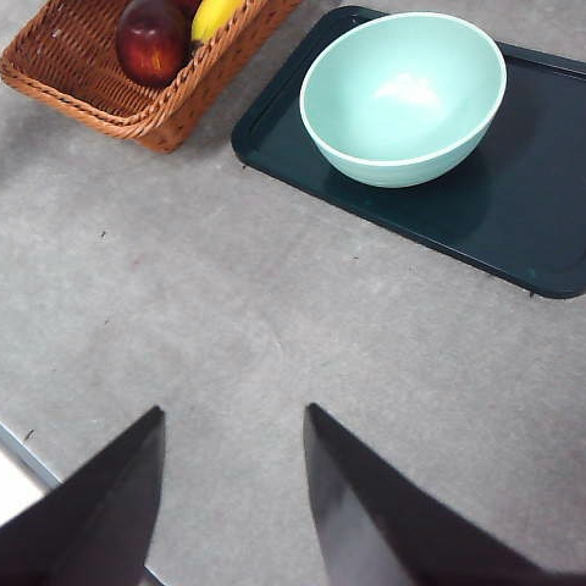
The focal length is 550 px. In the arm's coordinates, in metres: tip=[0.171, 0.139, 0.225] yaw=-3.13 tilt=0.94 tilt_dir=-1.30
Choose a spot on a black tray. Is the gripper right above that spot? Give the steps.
Black tray: at (521, 213)
Where the gripper would land: (358, 532)
Gap right in the picture ≈ 0.118 m
Gap up in the picture ≈ 0.175 m
Picture right, in the arm's axes = (cos(yaw), sin(yaw)) = (cos(-3.13), sin(-3.13)) = (-1.000, -0.012)
Picture up, in the arm's axes = (-sin(yaw), cos(yaw)) = (0.012, -1.000)
Move = gap right * picture right + gap up * picture up = 0.118 * (-1.000, -0.012) + 0.175 * (0.012, -1.000) = (-0.116, -0.176) m
Goal = tip + move = (0.171, 0.139) + (-0.116, -0.176) = (0.055, -0.037) m
Distance to move = sqrt((-0.116)^2 + (-0.176)^2) = 0.211 m
Lined up (within 0.02 m)? 0.211 >= 0.02, so no
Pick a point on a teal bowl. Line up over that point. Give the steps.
Teal bowl: at (402, 97)
Where the gripper would land: (358, 532)
Gap right in the picture ≈ 0.064 m
Gap up in the picture ≈ 0.278 m
Picture right, in the arm's axes = (cos(yaw), sin(yaw)) = (cos(-3.13), sin(-3.13)) = (-1.000, -0.012)
Picture up, in the arm's axes = (-sin(yaw), cos(yaw)) = (0.012, -1.000)
Move = gap right * picture right + gap up * picture up = 0.064 * (-1.000, -0.012) + 0.278 * (0.012, -1.000) = (-0.061, -0.279) m
Goal = tip + move = (0.171, 0.139) + (-0.061, -0.279) = (0.110, -0.140) m
Distance to move = sqrt((-0.061)^2 + (-0.279)^2) = 0.286 m
Already lined up (within 0.02 m)? 0.286 >= 0.02, so no
